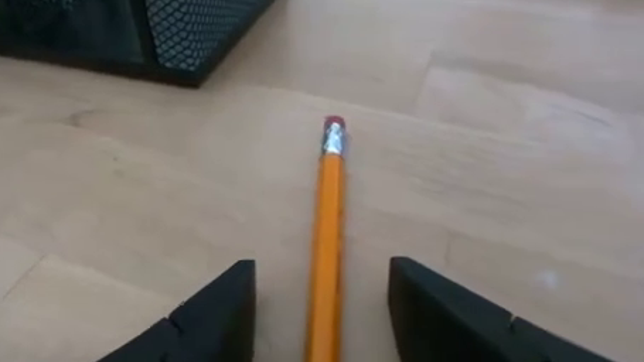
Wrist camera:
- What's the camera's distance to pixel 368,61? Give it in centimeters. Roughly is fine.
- About 17 centimeters.
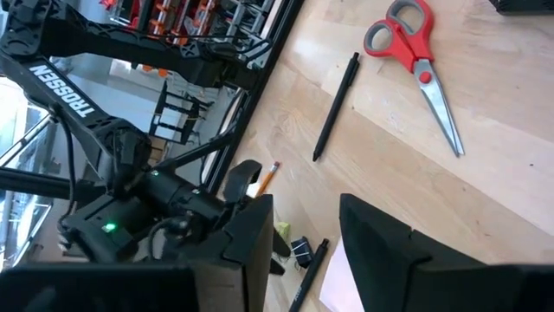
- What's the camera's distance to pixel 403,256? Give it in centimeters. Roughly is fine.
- About 6 centimeters.
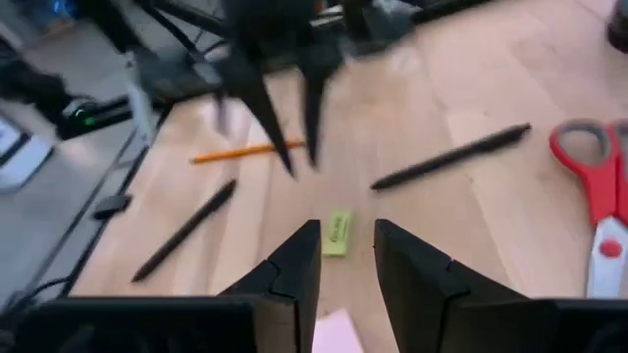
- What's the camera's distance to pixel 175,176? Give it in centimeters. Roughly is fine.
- About 42 centimeters.
